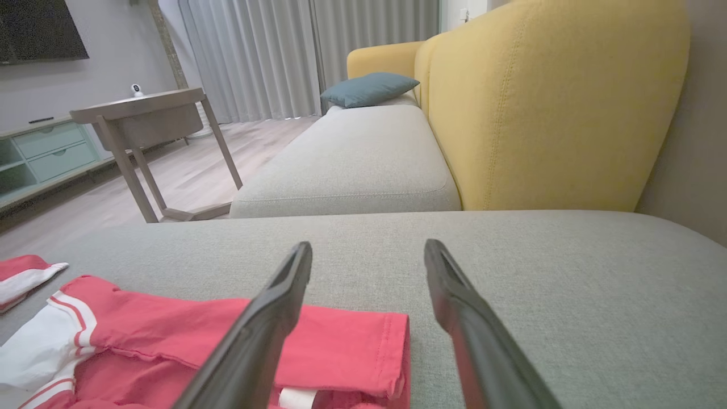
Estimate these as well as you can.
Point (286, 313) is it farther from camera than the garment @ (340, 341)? no
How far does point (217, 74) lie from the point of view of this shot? 140.4 inches
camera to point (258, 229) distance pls 17.5 inches
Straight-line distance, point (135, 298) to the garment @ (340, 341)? 9.5 inches
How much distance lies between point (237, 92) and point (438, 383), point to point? 169.4 inches
